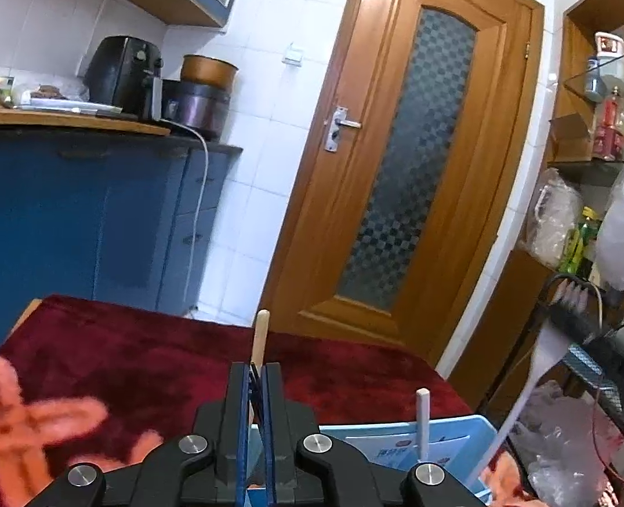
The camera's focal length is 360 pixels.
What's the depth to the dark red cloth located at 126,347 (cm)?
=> About 31.9 cm
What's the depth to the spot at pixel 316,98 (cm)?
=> About 136.6 cm
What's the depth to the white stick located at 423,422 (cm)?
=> About 19.3 cm
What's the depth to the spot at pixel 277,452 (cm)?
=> About 7.4 cm
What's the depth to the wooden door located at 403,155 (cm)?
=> About 132.5 cm
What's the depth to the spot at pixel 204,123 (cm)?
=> About 123.2 cm
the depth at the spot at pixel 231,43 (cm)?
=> About 134.7 cm
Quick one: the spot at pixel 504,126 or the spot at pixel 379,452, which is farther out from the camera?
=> The spot at pixel 504,126
